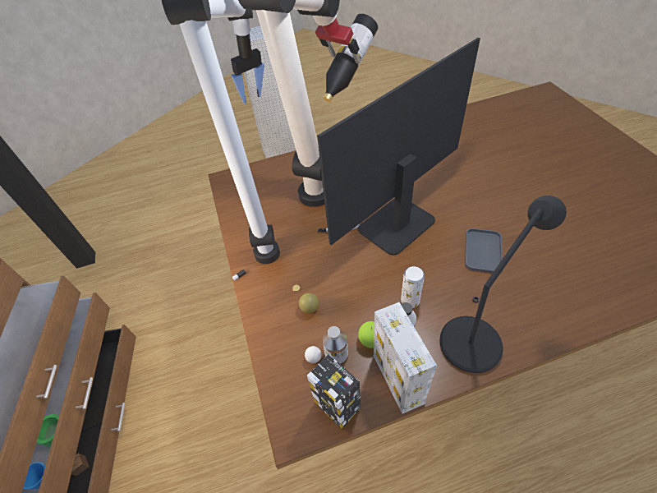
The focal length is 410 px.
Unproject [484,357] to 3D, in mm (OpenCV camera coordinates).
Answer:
(393, 278, 1023)

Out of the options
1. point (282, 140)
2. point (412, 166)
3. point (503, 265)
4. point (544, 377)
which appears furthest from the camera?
point (282, 140)

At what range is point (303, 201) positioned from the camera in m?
1.43

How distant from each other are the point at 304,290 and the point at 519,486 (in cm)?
110.1

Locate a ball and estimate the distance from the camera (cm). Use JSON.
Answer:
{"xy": [313, 354], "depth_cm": 103.7}

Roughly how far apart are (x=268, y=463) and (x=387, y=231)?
40.50 inches

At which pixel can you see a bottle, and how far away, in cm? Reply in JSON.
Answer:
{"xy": [336, 344], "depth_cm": 98.0}

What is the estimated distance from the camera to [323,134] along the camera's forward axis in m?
0.85

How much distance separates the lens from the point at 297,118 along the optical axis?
1.15 meters

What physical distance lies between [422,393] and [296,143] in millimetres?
786

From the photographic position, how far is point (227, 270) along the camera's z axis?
221.6 cm

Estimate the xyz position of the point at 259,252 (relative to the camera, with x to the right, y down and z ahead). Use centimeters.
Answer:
(-21.7, 1.9, 127.4)

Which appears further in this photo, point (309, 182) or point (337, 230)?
point (309, 182)

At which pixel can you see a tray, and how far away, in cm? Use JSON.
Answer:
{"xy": [483, 250], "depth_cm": 125.5}

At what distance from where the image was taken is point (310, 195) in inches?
56.06

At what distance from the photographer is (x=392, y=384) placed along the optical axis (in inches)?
37.67

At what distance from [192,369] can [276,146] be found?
1.51 m

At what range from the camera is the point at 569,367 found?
5.720 feet

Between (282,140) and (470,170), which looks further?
(282,140)

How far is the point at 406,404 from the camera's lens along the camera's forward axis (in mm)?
926

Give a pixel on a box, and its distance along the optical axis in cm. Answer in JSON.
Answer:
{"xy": [335, 390], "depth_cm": 84.5}
